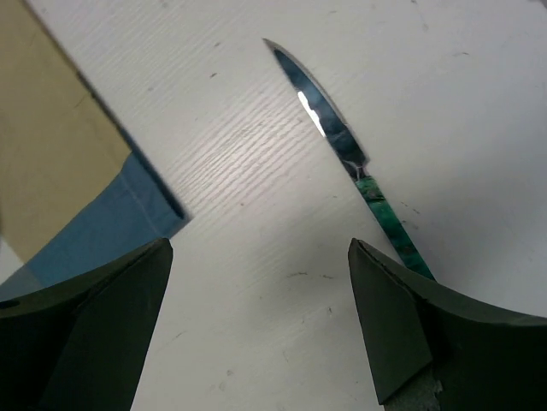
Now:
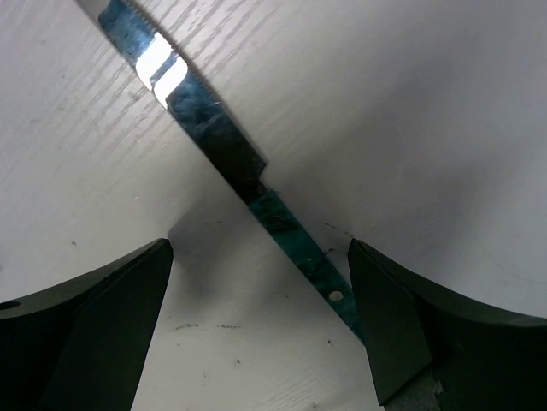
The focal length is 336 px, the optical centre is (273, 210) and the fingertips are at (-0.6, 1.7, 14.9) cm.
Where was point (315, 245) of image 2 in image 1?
[394, 214]
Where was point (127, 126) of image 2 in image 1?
[293, 135]
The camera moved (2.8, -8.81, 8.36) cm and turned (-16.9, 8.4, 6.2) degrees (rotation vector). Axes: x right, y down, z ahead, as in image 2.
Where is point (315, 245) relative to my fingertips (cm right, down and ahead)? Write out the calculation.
Same point in image 1: (394, 214)
Lens distortion: small
With the camera's turn undone = (394, 214) rotated by (16.9, -8.4, -6.2) degrees = (339, 103)
Disparity in y = 103 - 245 = -142 px
Pixels from centre = 103 - 210 = -107 px
Depth = (focal length · move down - pixels from centre · move ahead) / disparity = (336 · (-8.81) - (-107) · 8.36) / (-142) = (-2960.16 - (-894.52)) / (-142) = -2065.64 / (-142) = 14.5 cm
Right of the camera = (x - centre x) · depth / focal length = (315 - 273) · 14.5 / 336 = 1.8 cm
Down from the camera = (y - centre y) · depth / focal length = (245 - 210) · 14.5 / 336 = 1.5 cm
From the fingertips = (right, down, depth) - fingertips = (1.8, 1.5, 14.5) - (-0.6, 1.7, 14.9) = (2.4, -0.2, -0.4) cm
Would the fingertips close on that exact spot? maybe
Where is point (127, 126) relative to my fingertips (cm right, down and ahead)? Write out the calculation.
Same point in image 1: (293, 135)
Lens distortion: small
With the camera's turn undone = (293, 135) rotated by (16.9, -8.4, -6.2) degrees = (228, 20)
Disparity in y = 20 - 126 = -106 px
Pixels from centre = 20 - 210 = -190 px
Depth = (focal length · move down - pixels from centre · move ahead) / disparity = (336 · (-8.81) - (-190) · 8.36) / (-106) = (-2960.16 - (-1588.4)) / (-106) = -1371.76 / (-106) = 12.9 cm
Right of the camera = (x - centre x) · depth / focal length = (127 - 273) · 12.9 / 336 = -5.6 cm
Down from the camera = (y - centre y) · depth / focal length = (126 - 210) · 12.9 / 336 = -3.2 cm
From the fingertips = (right, down, depth) - fingertips = (-5.6, -3.2, 12.9) - (-0.6, 1.7, 14.9) = (-5.0, -4.9, -2.0) cm
Would the fingertips close on that exact spot? no
